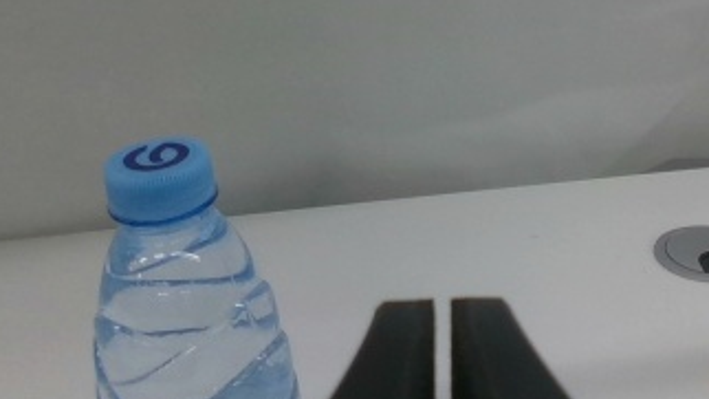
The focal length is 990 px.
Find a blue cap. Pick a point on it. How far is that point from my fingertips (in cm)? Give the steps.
Where the fingertips would meet: pixel (459, 379), depth ≈ 11.9 cm
Blue cap: pixel (159, 179), depth ≈ 27.4 cm
Ahead = object depth - fingertip depth = 27.4 - 11.9 = 15.5 cm
Right of the fingertips ≈ -7.3 cm
Down from the fingertips ≈ -1.3 cm
Distance = sqrt(ahead^2 + right^2 + down^2) = sqrt(15.5^2 + (-7.3)^2 + (-1.3)^2) = 17.2 cm
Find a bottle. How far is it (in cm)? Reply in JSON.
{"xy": [194, 367], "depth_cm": 28.6}
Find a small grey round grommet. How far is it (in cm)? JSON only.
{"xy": [707, 252], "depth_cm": 53.6}
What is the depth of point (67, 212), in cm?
60.8
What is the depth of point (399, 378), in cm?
9.5
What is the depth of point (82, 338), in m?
0.505
